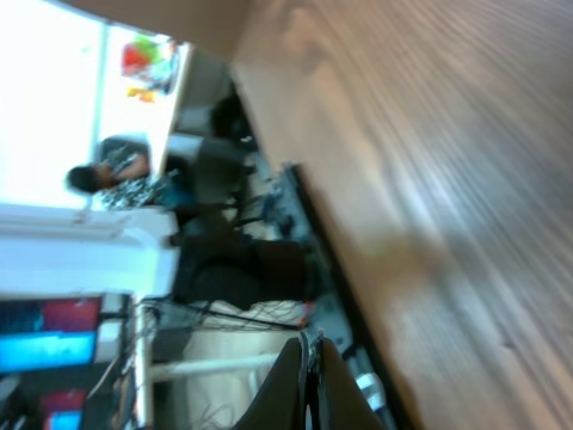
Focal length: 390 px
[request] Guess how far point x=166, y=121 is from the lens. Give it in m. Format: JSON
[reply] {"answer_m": 2.022}
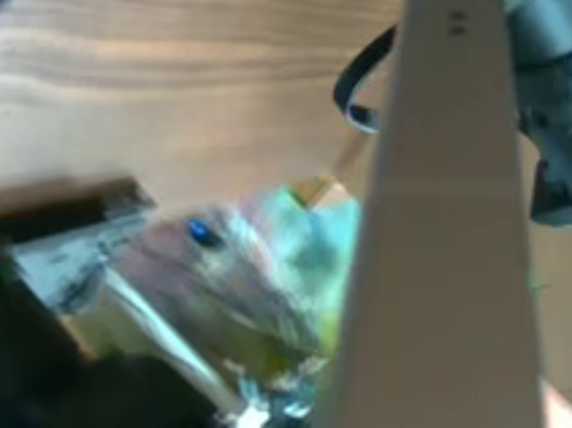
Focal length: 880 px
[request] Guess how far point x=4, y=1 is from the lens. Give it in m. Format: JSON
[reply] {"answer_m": 0.358}
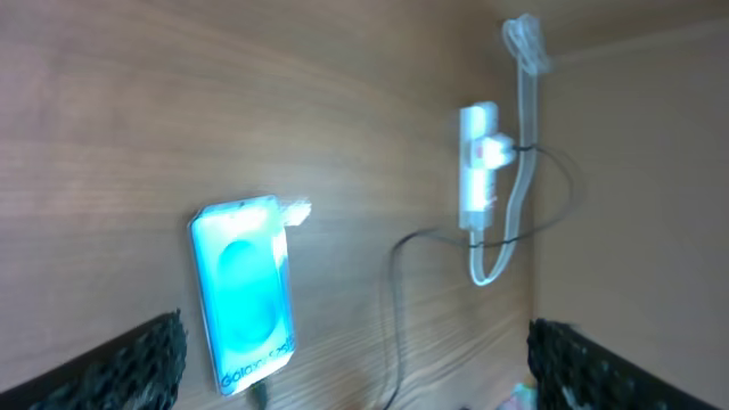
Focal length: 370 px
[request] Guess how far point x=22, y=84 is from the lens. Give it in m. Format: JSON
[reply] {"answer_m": 0.202}
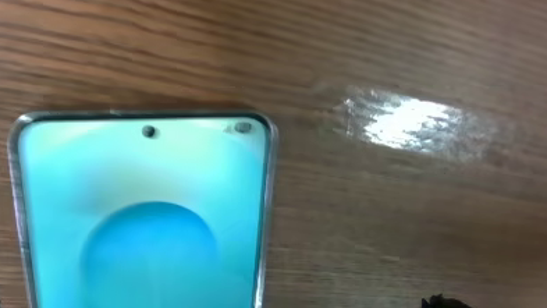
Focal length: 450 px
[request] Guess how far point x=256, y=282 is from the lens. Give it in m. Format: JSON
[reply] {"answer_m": 0.147}
